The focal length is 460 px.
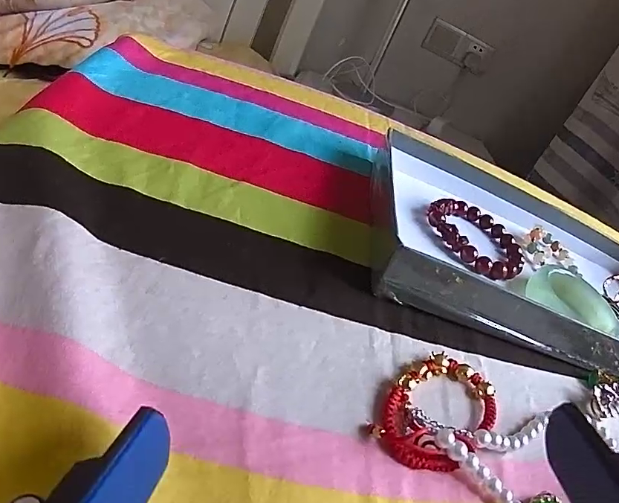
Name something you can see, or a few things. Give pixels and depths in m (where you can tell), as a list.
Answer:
- red-gold bracelet (426,409)
- grey tray (507,313): 0.222 m

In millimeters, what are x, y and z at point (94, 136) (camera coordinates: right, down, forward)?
(-135, -72, 257)

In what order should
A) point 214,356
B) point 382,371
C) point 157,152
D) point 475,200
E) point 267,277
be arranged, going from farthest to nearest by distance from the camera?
point 475,200 → point 157,152 → point 267,277 → point 382,371 → point 214,356

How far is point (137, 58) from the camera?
0.370 m

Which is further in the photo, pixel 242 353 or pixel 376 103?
pixel 376 103

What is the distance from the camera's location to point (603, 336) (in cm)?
22.3

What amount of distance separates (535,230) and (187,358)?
293mm

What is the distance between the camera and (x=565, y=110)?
1065mm

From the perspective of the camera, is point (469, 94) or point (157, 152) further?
point (469, 94)

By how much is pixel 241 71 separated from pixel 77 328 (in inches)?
13.89

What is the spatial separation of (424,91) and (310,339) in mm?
1047

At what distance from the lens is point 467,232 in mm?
319

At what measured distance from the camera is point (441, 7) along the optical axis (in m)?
0.972

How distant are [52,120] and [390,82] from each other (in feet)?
3.219

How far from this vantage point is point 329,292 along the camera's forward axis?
0.221m

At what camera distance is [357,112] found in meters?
0.453

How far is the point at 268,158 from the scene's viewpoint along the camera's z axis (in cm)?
30.8

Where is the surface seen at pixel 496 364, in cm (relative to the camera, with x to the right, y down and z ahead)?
(9.7, 5.8, 22.0)
